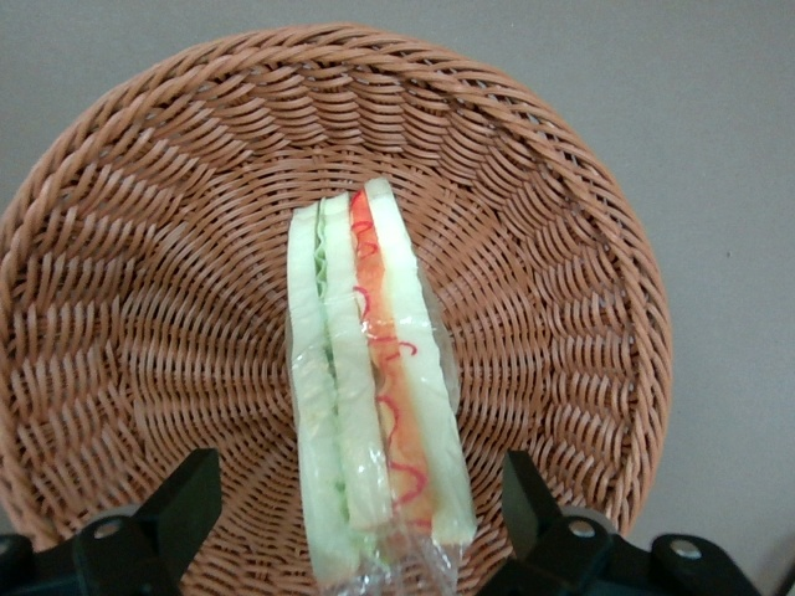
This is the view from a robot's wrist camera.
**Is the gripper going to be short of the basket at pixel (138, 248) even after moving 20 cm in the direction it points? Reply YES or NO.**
NO.

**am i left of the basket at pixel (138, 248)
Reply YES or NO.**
NO.

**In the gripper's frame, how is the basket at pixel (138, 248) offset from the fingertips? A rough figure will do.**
11 cm left; 7 cm up; 8 cm forward.

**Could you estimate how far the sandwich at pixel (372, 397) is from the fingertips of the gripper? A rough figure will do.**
3 cm.

